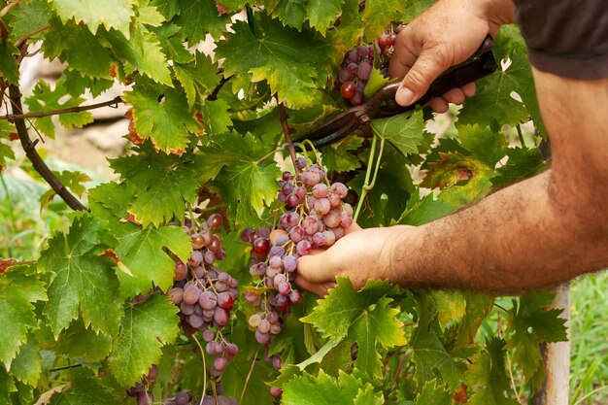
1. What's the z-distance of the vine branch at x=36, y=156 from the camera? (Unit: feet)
Roughly 4.6 ft.
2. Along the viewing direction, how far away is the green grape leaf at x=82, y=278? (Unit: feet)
Roughly 3.8 ft.
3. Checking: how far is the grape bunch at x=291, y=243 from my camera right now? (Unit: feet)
Roughly 4.0 ft.
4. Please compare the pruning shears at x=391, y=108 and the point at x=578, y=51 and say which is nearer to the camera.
The point at x=578, y=51.
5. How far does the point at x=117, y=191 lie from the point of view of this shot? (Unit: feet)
Roughly 4.1 ft.
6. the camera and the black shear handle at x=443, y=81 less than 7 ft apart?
Yes.
